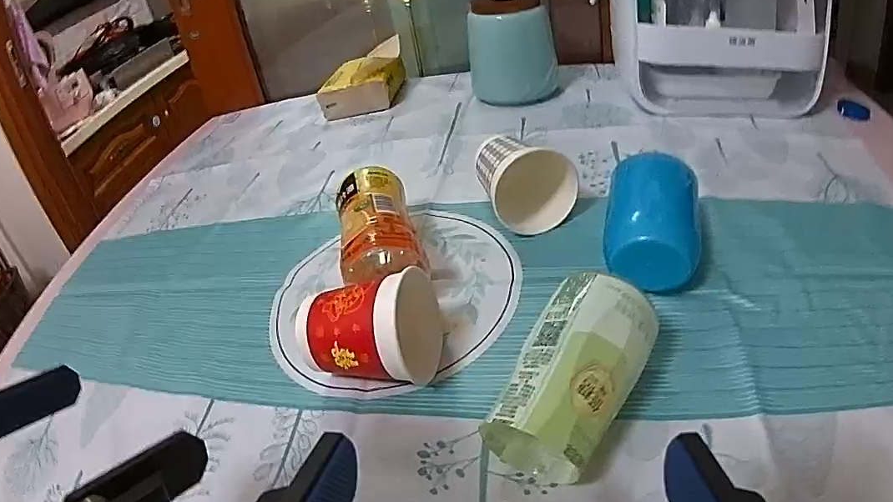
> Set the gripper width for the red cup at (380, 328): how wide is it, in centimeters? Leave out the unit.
5.9
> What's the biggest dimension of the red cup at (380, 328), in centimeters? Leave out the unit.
8.9
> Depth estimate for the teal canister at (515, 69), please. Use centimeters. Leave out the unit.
57.3
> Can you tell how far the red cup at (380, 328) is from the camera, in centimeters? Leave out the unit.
27.9
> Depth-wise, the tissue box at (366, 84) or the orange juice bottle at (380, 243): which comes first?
orange juice bottle
